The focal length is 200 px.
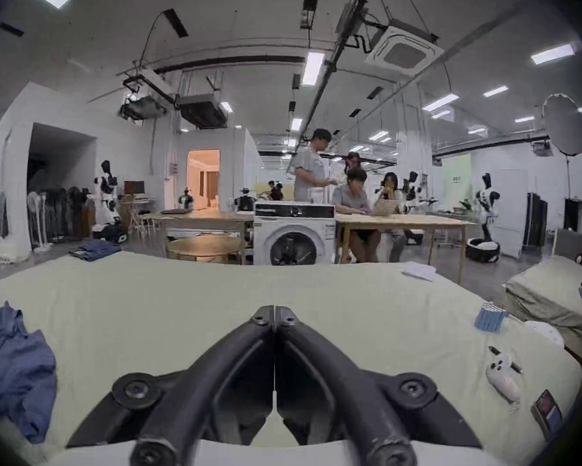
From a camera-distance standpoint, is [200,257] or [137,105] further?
[137,105]

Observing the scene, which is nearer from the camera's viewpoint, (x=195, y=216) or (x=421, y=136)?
(x=195, y=216)

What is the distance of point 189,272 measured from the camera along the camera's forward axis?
777mm

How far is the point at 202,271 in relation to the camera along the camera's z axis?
32.04 inches

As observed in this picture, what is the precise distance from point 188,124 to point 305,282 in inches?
282.51

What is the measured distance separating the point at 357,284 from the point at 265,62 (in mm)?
6733

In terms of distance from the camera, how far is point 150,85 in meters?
2.916

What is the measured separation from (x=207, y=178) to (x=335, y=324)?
6828 millimetres

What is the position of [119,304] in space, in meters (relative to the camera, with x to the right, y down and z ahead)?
(-0.506, 0.227, 0.427)

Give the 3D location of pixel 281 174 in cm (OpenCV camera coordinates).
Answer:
(-38.6, -261.5, 860.0)

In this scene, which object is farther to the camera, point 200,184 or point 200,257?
point 200,184

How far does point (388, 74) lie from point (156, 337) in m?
7.926

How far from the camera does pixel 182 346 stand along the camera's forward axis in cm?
35.2

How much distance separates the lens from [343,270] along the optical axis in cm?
91.0

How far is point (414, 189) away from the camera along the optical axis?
359.0 centimetres

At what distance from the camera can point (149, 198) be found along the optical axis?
4.496 meters

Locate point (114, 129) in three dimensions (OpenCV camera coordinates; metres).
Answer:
(-4.512, -2.639, 3.279)

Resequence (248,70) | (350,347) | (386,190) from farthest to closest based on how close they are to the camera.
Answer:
(248,70)
(386,190)
(350,347)

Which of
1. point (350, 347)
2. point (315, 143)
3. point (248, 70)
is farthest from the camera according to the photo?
point (248, 70)

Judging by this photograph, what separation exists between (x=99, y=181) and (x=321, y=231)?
3.732 m

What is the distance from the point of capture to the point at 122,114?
358.1 cm

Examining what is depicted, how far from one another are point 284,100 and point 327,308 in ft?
29.478

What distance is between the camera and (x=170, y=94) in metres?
4.023
